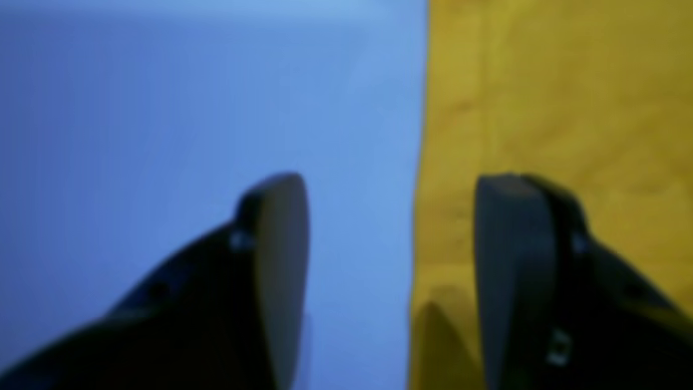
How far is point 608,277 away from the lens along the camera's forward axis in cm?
8.1

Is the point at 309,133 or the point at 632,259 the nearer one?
the point at 632,259

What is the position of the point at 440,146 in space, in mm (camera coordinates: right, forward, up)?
(33, 187, 17)

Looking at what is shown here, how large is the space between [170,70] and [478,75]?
151 mm

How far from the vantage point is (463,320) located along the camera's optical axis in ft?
0.525

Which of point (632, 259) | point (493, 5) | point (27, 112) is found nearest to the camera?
point (632, 259)

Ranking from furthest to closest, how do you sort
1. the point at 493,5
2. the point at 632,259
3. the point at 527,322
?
1. the point at 493,5
2. the point at 632,259
3. the point at 527,322

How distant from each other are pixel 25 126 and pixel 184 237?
5.38 inches

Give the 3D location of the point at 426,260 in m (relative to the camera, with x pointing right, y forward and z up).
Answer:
(0.026, 0.174, -0.022)

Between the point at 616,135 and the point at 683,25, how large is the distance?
0.041 meters

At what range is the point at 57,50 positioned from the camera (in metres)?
0.315

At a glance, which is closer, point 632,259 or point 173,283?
point 173,283

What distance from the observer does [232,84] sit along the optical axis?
0.812 ft

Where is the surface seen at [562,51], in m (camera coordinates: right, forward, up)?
(0.073, 0.178, 0.048)

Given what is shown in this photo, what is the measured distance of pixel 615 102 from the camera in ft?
0.533

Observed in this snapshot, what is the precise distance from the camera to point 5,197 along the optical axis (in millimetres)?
287

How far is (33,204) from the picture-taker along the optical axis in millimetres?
276

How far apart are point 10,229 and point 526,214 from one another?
0.269 meters

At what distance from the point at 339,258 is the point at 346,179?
30 millimetres

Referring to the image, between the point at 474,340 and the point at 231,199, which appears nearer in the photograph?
the point at 474,340

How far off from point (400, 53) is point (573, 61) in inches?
2.60

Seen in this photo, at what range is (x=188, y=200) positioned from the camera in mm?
233

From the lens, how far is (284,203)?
4.34 inches
